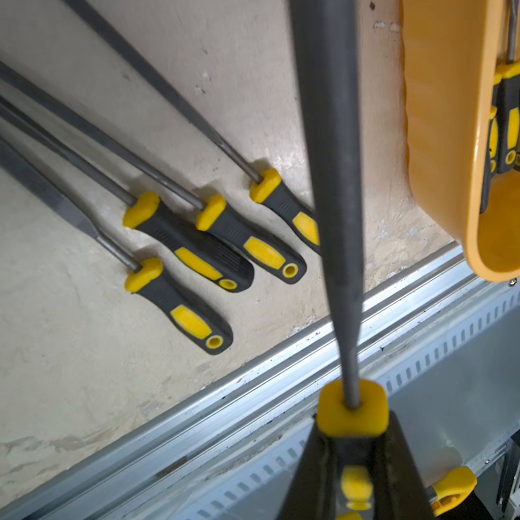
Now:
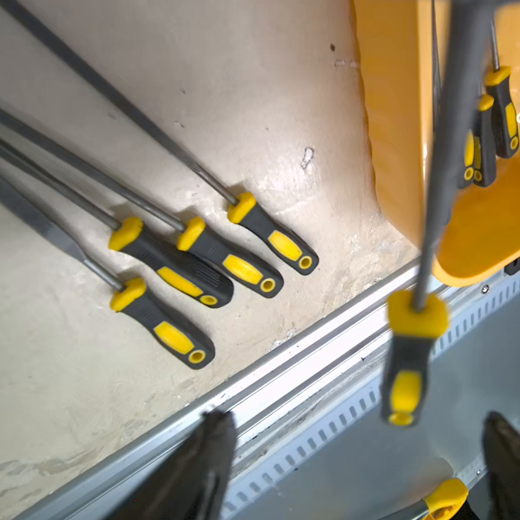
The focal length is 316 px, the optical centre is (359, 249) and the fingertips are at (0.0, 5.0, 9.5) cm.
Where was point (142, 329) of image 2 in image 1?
[158, 311]
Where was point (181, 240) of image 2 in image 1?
[200, 219]
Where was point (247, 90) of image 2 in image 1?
[275, 53]
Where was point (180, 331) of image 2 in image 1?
[198, 315]
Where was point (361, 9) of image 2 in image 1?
out of view
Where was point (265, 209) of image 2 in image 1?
[290, 189]
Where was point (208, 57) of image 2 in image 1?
[233, 11]
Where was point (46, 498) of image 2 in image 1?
[63, 473]
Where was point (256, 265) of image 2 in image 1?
[278, 249]
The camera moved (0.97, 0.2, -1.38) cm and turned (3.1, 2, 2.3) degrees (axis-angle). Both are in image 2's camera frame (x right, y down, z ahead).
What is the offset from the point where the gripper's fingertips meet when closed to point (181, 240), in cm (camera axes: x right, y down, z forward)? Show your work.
In image 1: (200, 219)
Lens distortion: small
Without the rotation = (200, 219) rotated by (-3.1, -2, -2.3) degrees = (186, 242)
Disparity in x = 186 - 181 = 5 px, too small to triangulate
Estimated depth: about 14.4 cm
Right of the camera = (x - centre x) * depth / focal length = (181 - 359) * 14.4 / 316 = -8.1 cm
Down from the camera = (y - centre y) * depth / focal length = (240 - 249) * 14.4 / 316 = -0.4 cm
Offset = (right, down, depth) - fingertips = (-8.1, -0.4, 14.4) - (0.0, 5.0, 9.5) = (-8.1, -5.4, 4.9) cm
Would closing now pinch that exact spot? no
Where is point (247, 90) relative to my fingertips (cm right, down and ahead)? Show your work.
In image 1: (275, 53)
Lens distortion: small
Without the rotation = (275, 53) rotated by (-3.1, -2, -2.3) degrees = (259, 78)
Disparity in x = 259 - 247 = 12 px
Pixels from centre = 259 - 359 = -100 px
Depth = (focal length * move right - pixels from centre * move ahead) / disparity = (316 * 0.97 - (-100) * (-1.38)) / 12 = (306.52 - 138) / 12 = 168.52 / 12 = 14.0 cm
Right of the camera: about -5.0 cm
Down from the camera: about -6.6 cm
Offset = (right, down, depth) - fingertips = (-5.0, -6.6, 14.0) - (0.0, 5.0, 9.5) = (-5.0, -11.6, 4.5) cm
Would closing now pinch that exact spot? no
